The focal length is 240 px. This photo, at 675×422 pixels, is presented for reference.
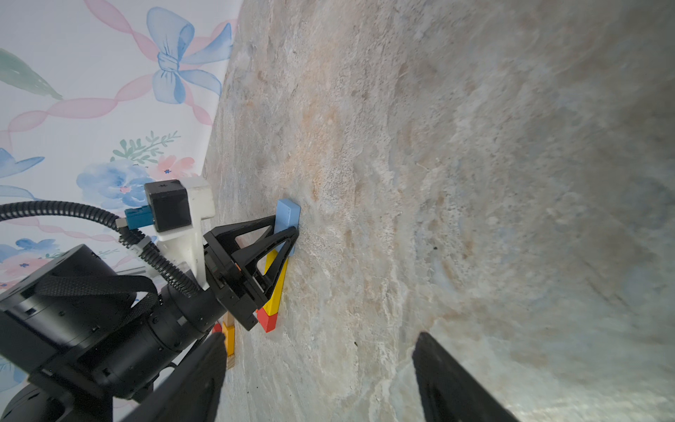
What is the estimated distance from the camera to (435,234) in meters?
0.17

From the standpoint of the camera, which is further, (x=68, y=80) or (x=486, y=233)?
(x=68, y=80)

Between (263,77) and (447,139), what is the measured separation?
0.26 meters

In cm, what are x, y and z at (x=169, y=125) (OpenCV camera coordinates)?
(-30.4, -15.8, 47.0)

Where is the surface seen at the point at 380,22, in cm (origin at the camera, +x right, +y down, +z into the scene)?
(4.6, -13.9, 18.7)

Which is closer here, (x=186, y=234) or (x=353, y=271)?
(x=186, y=234)

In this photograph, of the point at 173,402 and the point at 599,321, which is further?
the point at 599,321

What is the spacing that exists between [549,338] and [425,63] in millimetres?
172

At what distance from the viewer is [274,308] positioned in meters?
0.33

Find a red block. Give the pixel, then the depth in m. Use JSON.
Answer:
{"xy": [267, 321], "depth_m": 0.338}

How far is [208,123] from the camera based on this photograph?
1.642 ft

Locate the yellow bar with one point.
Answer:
(279, 293)

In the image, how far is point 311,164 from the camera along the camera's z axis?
263mm

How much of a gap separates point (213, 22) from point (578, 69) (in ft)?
1.46

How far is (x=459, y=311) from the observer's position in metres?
0.16

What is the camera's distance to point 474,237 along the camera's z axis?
0.494 feet

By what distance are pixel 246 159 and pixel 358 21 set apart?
24.4 cm

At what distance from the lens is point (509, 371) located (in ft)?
0.47

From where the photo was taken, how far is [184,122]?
475 millimetres
